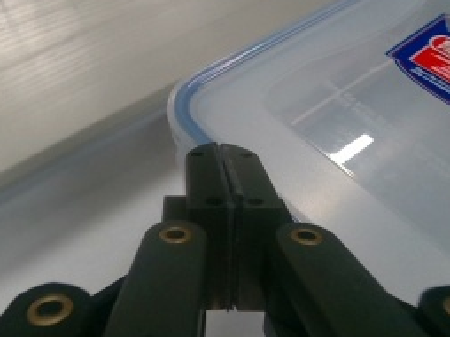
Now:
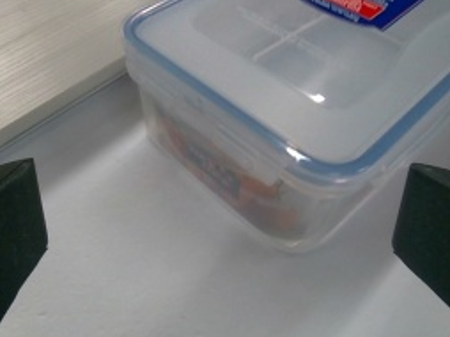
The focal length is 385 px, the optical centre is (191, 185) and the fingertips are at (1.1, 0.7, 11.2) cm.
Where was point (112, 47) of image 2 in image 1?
[167, 69]
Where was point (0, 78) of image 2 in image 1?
[41, 89]
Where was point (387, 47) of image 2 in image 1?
out of view
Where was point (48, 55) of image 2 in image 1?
[97, 67]
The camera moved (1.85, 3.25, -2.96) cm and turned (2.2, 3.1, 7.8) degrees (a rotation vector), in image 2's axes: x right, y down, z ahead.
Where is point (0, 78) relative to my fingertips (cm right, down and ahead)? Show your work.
Match in image 1: (41, 89)
Lens distortion: small
Without the rotation = (41, 89) rotated by (-2.2, -3.1, -7.8) degrees = (7, 125)
Shift in y = 125 − 78 = 47 px
Pixels from centre = 125 − 185 = -60 px
Depth = (focal length × move down − pixels from centre × move ahead) / shift = (385 × 3.25 − (-60) × (-2.96)) / 47 = (1251.25 − 177.6) / 47 = 1073.65 / 47 = 22.8 cm
Right of the camera = (x − centre x) × depth / focal length = (0 − 191) × 22.8 / 385 = -11.3 cm
Down from the camera = (y − centre y) × depth / focal length = (78 − 185) × 22.8 / 385 = -6.3 cm
From the fingertips = (right, down, depth) − fingertips = (-11.3, -6.3, 22.8) − (1.1, 0.7, 11.2) = (-12.4, -7.0, 11.6) cm
Between the fingers? no
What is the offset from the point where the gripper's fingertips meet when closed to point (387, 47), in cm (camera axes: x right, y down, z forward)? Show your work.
Match in image 1: out of view, so can't triangulate
Estimated depth ≈ 15.2 cm
Right of the camera = (x − centre x) × depth / focal length = (387 − 191) × 15.2 / 385 = 7.7 cm
Down from the camera = (y − centre y) × depth / focal length = (47 − 185) × 15.2 / 385 = -5.4 cm
From the fingertips = (right, down, depth) − fingertips = (7.7, -5.4, 15.2) − (1.1, 0.7, 11.2) = (6.6, -6.1, 4.0) cm
Between the fingers? no
